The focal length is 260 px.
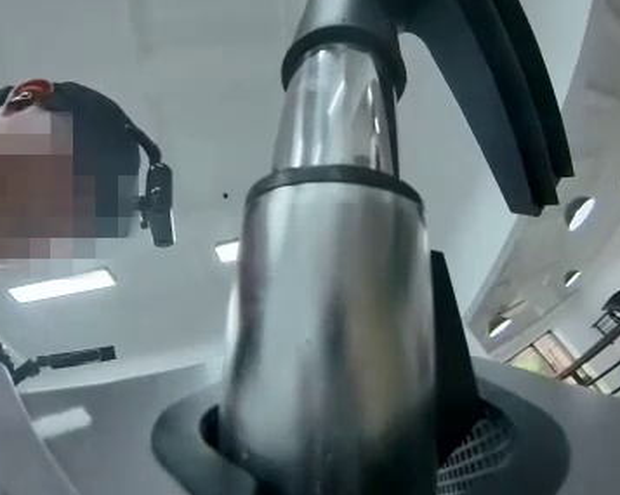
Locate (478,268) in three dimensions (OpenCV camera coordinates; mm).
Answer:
(1656, 236, 2239)

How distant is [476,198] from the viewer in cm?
204.4

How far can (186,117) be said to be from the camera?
2067mm

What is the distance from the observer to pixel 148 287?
301.6cm

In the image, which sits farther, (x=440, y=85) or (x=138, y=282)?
(x=138, y=282)

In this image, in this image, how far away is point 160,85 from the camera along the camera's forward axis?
6.076 feet

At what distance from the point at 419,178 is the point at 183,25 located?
2.80 m

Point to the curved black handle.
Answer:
(448, 11)

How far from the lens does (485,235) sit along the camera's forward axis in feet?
6.72

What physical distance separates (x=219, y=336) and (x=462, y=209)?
2.91 meters

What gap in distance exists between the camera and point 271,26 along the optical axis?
177.7 cm

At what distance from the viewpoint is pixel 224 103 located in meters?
2.07

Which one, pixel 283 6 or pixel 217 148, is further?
pixel 217 148

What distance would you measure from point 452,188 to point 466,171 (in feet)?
0.93

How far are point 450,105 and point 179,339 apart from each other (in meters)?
3.73

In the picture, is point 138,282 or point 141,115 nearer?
point 141,115

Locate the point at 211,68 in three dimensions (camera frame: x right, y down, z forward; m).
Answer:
(-0.880, -1.449, 1.873)

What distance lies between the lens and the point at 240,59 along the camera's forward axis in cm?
188.9
